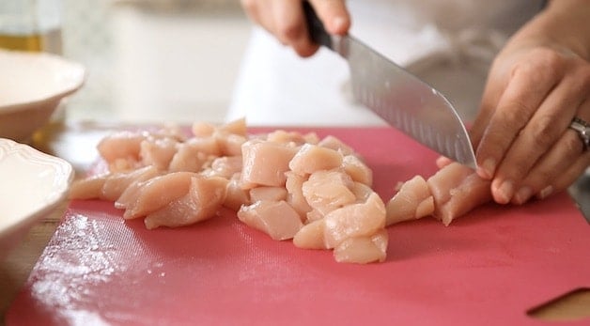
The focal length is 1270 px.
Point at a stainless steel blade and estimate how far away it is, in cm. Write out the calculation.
Position in the image: (404, 101)
Endpoints: (333, 39), (475, 163)
Size in pixels = sqrt((475 - 333)^2 + (163 - 39)^2) = 189 px
True size: about 16.7 cm
Depth = focal length * true size / size in pixels = 1270 * 16.7 / 189 = 112.2 cm
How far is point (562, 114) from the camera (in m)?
1.10
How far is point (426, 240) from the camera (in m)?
1.00
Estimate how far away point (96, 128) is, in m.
1.25
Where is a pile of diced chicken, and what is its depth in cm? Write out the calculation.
Position in the image: (270, 187)
Endpoints: (75, 181), (484, 201)
Size in pixels = sqrt((484 - 75)^2 + (201 - 181)^2) = 409 px
True size: about 33.2 cm
Depth = focal length * true size / size in pixels = 1270 * 33.2 / 409 = 103.1 cm
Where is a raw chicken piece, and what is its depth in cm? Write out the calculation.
Position in the image: (191, 204)
Endpoints: (147, 227), (226, 184)
Size in pixels = sqrt((226 - 147)^2 + (227 - 184)^2) = 90 px
True size: about 7.3 cm
Depth = focal length * true size / size in pixels = 1270 * 7.3 / 90 = 103.0 cm
